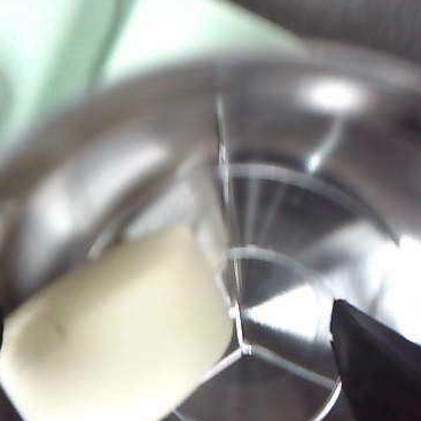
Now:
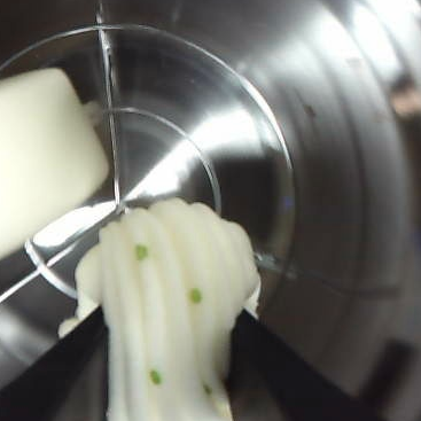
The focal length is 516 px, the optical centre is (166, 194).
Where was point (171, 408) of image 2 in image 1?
out of view
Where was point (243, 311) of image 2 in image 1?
on the gripper
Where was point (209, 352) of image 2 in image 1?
out of view
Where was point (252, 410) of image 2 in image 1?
on the gripper
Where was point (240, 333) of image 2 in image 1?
on the gripper
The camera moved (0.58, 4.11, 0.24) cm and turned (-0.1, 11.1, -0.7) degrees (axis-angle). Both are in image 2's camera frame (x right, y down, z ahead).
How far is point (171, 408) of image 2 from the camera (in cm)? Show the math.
In image 1: out of view, so can't triangulate
Depth by eye ≈ 10.4 cm
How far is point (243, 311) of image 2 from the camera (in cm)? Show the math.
In image 1: it moves with the camera, so can't triangulate
Depth by eye ≈ 11.3 cm
